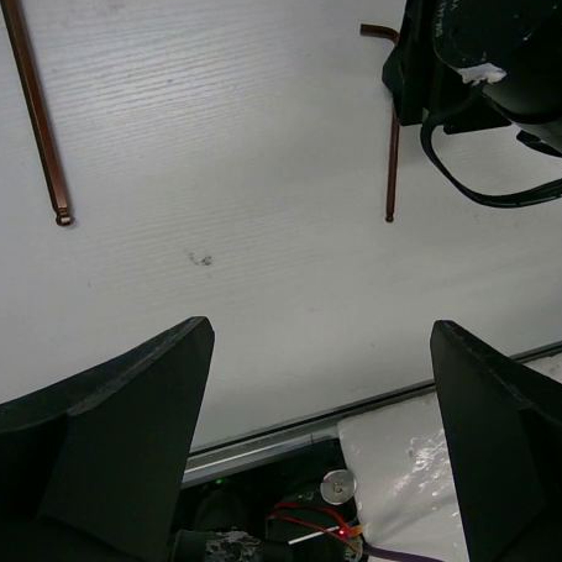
In the camera image, which side of the hand is the longer hex key at (59, 194) on: right or left? Left
How should the longer hex key at (59, 194) be displaced, using the camera's left/right, up/down and forward/back directions, so that it sits where the thin hex key at (366, 30) is? Use inches. Round it. Right: 8 inches; up: 5 inches; forward: 1 inch
